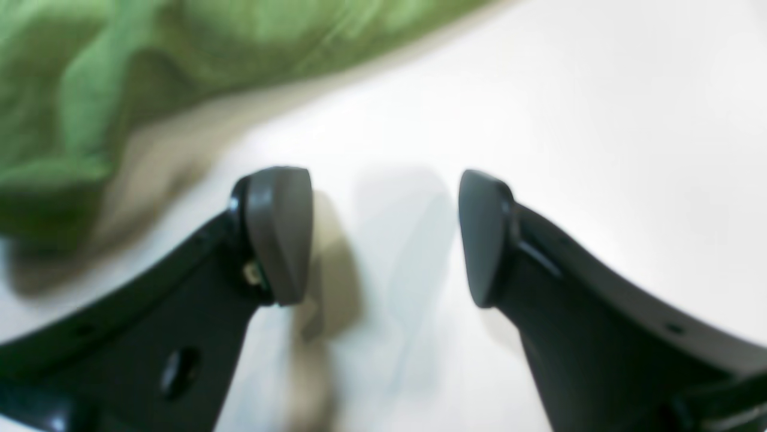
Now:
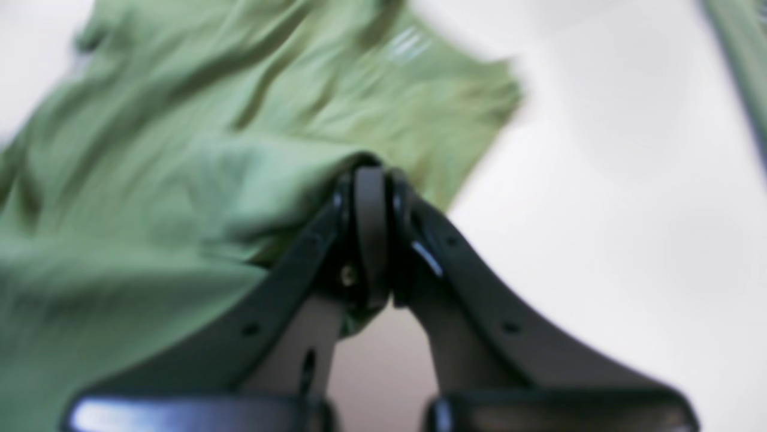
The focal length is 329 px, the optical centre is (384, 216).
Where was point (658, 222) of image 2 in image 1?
out of view
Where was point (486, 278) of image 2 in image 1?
on the gripper
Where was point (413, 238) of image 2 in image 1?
on the gripper
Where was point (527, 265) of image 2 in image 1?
[626, 158]
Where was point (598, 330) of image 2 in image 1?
[695, 282]
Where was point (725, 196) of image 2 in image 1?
out of view
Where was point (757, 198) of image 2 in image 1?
out of view
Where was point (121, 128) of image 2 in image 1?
out of view
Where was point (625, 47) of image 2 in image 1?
out of view
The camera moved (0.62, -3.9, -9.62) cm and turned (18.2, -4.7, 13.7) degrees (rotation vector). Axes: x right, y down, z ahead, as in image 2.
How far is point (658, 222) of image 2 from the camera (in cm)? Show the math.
Same point in image 1: out of view, so can't triangulate
Depth by eye: about 22.8 cm
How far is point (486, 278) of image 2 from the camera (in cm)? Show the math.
Same point in image 1: it moves with the camera, so can't triangulate
Depth by eye: about 7.0 cm
